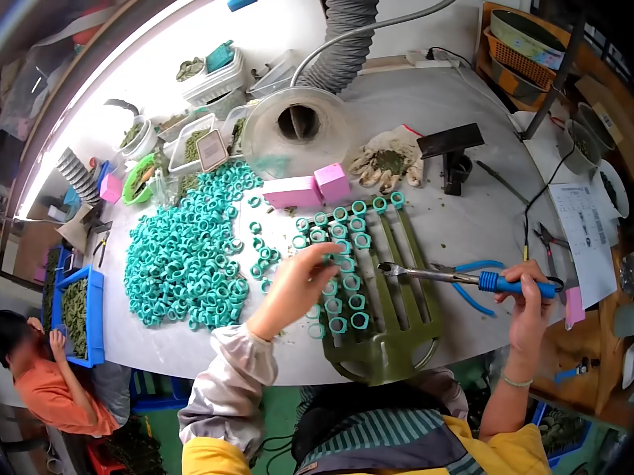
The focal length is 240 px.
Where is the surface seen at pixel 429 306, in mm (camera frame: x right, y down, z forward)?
(188, 113, 363)

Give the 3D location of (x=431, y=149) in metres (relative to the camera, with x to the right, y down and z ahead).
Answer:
(0.229, -0.176, 0.427)

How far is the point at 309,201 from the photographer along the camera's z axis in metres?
0.501

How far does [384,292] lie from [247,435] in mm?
315

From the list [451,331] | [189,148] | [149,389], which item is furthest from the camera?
[149,389]

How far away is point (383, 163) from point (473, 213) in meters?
0.220

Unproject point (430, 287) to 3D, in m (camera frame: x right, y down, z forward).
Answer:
(0.192, 0.082, 0.373)

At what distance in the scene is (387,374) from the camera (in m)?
0.319

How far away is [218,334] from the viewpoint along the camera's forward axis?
0.973ft

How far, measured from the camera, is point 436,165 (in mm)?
478

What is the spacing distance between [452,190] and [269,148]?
0.441m

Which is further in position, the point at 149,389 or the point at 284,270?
the point at 149,389

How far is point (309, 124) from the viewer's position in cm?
58.7

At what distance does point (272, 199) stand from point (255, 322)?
0.282 m

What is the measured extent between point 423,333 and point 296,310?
8.45 inches

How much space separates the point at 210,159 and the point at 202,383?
1.737 feet

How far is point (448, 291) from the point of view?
1.218 ft

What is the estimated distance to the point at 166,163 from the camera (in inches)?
24.84

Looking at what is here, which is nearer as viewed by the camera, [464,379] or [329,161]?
[329,161]

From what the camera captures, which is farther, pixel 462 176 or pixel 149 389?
pixel 149 389

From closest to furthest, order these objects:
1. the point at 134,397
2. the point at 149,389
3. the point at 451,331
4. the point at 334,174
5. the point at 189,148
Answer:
the point at 451,331 < the point at 334,174 < the point at 189,148 < the point at 134,397 < the point at 149,389

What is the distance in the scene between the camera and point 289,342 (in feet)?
1.405

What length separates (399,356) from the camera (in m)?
0.331
